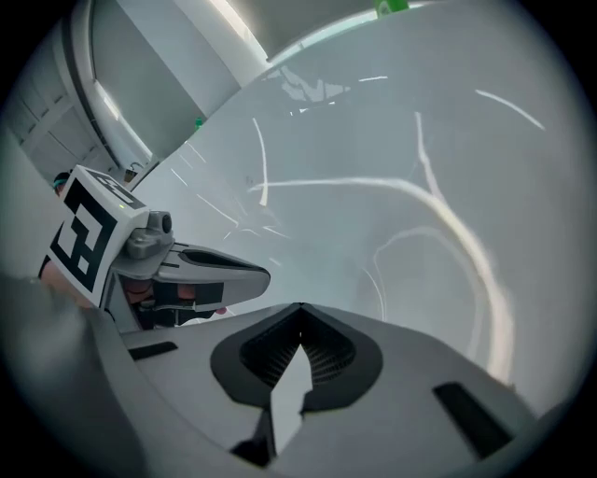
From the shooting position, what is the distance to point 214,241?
1.777 ft

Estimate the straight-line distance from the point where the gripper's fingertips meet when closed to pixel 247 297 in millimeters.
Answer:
46

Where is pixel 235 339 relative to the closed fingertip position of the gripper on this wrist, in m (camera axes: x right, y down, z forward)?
(-0.024, -0.004, -0.051)

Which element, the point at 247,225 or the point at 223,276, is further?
the point at 247,225

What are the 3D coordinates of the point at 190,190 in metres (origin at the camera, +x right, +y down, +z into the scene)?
(-0.466, -0.197, 0.498)

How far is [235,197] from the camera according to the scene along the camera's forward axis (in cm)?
42.9

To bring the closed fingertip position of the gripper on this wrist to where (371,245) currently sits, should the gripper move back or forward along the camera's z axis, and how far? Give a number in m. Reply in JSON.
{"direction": "forward", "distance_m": 0.138}

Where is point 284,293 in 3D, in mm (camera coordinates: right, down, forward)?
(-43, 153, 364)

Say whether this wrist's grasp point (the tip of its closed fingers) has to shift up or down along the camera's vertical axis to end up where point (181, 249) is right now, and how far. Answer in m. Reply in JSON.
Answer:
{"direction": "up", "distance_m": 0.040}

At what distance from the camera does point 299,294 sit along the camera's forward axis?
0.343 meters

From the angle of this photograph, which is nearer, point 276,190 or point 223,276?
point 223,276

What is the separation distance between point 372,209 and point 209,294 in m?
0.249

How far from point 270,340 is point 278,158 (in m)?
0.331

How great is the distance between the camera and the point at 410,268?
0.195 m

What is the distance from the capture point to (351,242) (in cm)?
27.3

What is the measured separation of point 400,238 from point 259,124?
0.349m

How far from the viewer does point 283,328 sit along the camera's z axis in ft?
0.257

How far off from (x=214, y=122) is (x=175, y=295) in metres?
0.455

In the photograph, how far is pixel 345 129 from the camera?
176mm

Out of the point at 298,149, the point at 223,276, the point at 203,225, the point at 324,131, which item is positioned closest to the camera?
the point at 223,276

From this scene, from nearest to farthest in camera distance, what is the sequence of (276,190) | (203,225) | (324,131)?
(324,131), (276,190), (203,225)

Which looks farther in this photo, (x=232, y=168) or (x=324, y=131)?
(x=232, y=168)

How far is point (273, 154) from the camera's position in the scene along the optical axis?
294mm

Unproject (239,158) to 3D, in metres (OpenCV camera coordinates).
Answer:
(-0.172, -0.224, 0.352)

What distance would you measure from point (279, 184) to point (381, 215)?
24.5 centimetres

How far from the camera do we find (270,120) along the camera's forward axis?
228 mm

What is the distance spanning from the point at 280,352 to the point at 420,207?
9.34 inches
